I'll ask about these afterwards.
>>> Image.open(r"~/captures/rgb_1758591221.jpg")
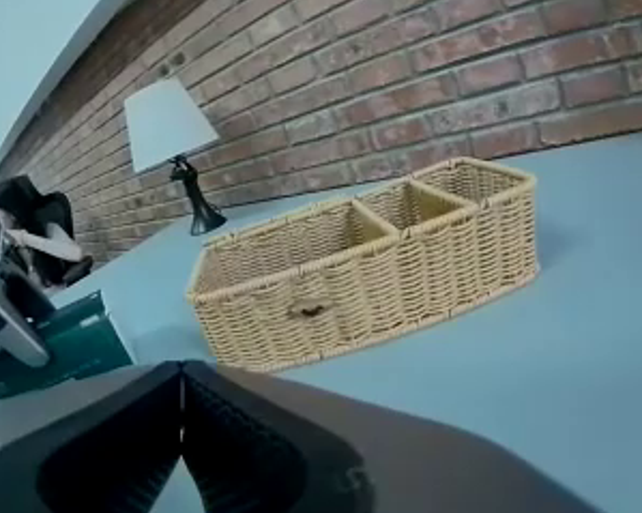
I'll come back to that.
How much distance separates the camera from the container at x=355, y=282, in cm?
Approx. 26.4 cm.
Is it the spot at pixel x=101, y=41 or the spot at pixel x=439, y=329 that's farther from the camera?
The spot at pixel x=101, y=41.
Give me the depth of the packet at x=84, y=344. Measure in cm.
Approx. 26.3 cm.
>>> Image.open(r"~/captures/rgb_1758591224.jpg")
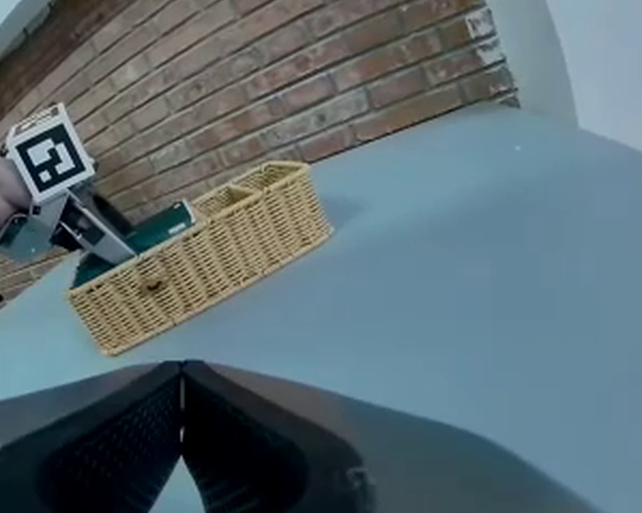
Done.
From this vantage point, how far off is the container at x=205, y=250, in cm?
Approx. 31.9 cm.
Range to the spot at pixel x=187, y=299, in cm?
Approx. 32.4 cm.
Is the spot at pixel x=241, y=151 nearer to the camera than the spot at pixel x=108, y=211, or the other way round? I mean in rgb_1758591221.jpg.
The spot at pixel x=241, y=151.
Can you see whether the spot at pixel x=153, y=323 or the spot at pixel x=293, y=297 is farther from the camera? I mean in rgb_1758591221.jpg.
The spot at pixel x=153, y=323.
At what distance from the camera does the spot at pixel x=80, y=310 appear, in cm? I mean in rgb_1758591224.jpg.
Approx. 26.7 cm.
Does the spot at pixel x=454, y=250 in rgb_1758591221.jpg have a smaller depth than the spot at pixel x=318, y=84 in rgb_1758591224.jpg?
Yes.
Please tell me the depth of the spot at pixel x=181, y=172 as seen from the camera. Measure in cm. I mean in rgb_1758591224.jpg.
Approx. 73.9 cm.
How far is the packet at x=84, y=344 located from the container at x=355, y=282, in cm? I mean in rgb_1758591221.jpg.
Approx. 26.3 cm.
